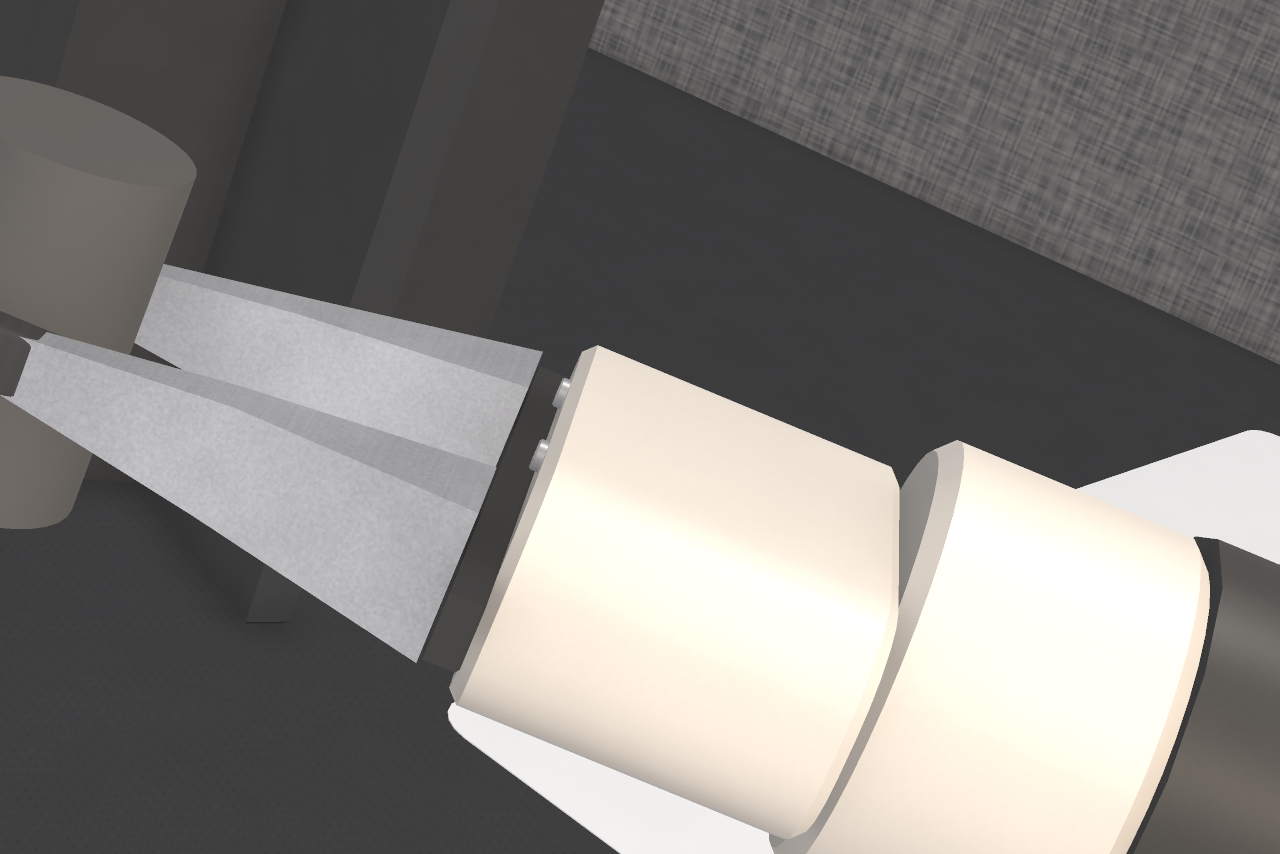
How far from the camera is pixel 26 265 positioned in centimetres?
49.3

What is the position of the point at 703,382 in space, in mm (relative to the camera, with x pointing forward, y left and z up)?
(3001, -58, 41)

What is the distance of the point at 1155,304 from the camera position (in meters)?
3.613

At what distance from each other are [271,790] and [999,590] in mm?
1702

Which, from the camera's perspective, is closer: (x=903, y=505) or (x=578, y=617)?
(x=578, y=617)

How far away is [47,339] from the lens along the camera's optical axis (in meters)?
0.490

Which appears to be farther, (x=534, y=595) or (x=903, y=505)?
(x=903, y=505)

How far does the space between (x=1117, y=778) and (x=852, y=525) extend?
0.189 feet

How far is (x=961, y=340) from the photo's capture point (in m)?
3.320

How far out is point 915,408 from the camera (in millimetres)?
3117

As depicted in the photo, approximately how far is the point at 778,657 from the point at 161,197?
0.387 feet

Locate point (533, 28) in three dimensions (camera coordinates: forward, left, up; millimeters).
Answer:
(2429, 79, 295)

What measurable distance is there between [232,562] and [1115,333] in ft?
4.640

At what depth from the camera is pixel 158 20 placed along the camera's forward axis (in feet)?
7.415

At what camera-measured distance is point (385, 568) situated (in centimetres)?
47.9

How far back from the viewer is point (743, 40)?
3693mm

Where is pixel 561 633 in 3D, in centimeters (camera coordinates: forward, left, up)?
(47.3, 1.1, -3.0)

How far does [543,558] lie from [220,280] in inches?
3.87

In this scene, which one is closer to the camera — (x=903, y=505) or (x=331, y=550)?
(x=331, y=550)

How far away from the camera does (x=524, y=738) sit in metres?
0.668

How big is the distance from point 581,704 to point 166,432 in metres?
0.074
